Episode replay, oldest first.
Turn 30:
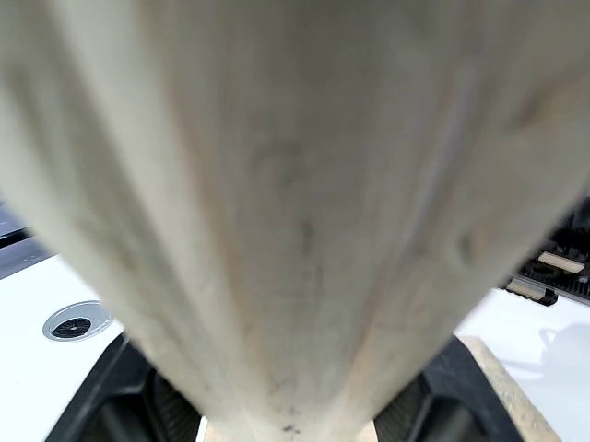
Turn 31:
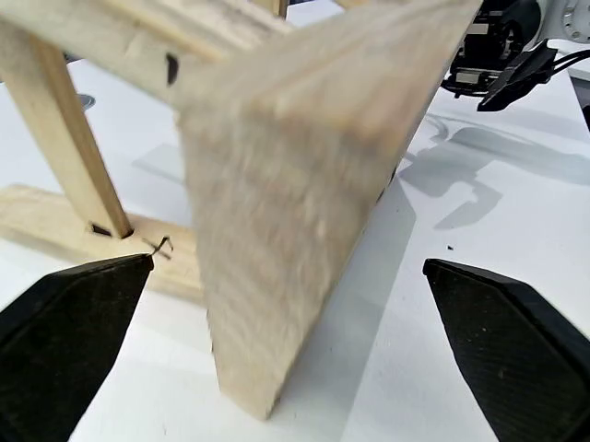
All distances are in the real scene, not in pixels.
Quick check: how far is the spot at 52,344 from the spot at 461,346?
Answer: 4.0 inches.
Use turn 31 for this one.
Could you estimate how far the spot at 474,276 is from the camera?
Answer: 3.1 inches.
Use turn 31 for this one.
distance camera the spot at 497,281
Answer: 2.9 inches.
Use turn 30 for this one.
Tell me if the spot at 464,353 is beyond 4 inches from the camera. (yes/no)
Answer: No.
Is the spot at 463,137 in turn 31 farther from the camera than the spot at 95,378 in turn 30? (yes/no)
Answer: Yes.
